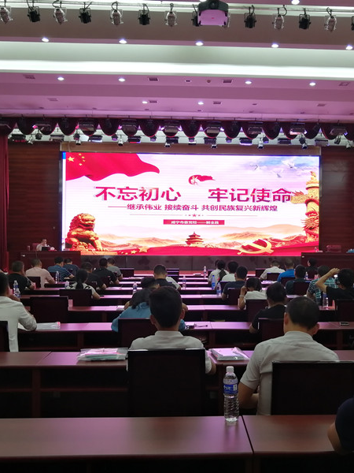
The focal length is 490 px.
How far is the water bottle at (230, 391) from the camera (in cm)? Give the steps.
Opposite edges: (230, 365), (231, 423)
True size ≈ 25.0 cm
Size in the image = sqrt((231 - 230)^2 + (423 - 365)^2) = 58 px
Distance = focal length * true size / size in the image = 490 * 25.0 / 58 = 211.2 cm
